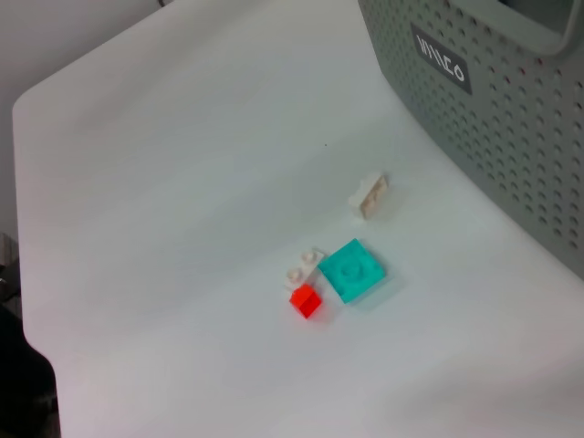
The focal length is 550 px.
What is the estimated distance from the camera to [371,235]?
0.371 metres

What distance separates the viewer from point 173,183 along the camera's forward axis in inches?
18.98

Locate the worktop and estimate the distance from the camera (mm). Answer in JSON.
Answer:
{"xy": [182, 182], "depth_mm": 479}

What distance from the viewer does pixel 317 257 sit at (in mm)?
366

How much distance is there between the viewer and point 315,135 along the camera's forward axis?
451 millimetres

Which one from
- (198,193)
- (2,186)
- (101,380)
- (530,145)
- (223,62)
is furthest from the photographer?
(2,186)

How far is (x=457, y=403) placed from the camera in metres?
0.288

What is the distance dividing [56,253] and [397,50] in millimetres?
333

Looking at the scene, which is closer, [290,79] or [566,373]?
[566,373]

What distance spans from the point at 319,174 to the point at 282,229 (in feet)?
0.176

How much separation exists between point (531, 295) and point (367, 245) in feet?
0.344

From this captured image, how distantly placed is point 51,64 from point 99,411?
507 mm

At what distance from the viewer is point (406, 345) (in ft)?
1.039

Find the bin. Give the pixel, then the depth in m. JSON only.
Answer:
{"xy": [511, 129], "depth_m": 0.262}

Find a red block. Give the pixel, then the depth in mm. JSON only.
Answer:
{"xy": [305, 301], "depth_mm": 342}

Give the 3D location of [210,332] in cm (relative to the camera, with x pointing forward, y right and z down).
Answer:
(37.3, -5.9, 7.5)

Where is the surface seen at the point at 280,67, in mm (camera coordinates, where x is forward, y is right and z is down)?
(525, -16, -147)

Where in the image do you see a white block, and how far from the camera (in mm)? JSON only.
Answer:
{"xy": [303, 266], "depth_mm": 365}

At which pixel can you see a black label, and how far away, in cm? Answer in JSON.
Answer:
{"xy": [441, 58], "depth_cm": 29.2}

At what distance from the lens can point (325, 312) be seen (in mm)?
349

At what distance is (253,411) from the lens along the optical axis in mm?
328

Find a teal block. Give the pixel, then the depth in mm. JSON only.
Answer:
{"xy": [351, 270], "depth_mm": 350}

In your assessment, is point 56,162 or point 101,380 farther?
point 56,162
